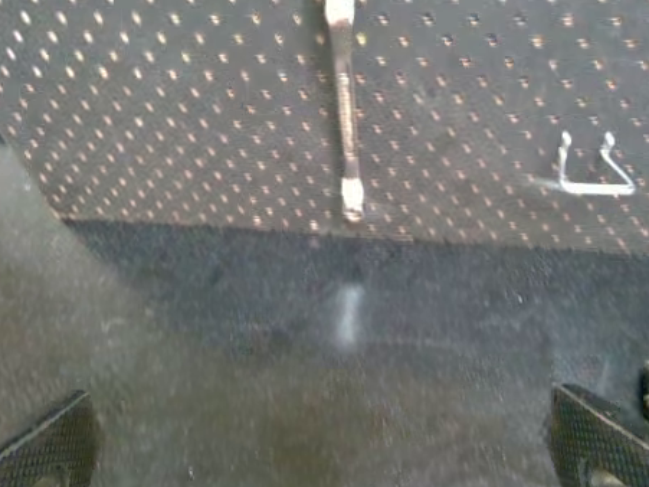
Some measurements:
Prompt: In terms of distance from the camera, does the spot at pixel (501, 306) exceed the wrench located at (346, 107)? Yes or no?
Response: yes

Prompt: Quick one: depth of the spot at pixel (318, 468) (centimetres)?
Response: 31

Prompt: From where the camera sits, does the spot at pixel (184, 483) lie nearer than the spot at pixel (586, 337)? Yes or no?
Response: yes

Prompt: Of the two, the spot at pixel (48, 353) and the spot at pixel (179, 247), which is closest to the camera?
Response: spot at pixel (48, 353)

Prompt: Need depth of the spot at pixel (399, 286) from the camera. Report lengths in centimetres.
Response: 40

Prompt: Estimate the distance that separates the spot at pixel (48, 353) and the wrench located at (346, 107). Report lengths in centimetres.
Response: 31

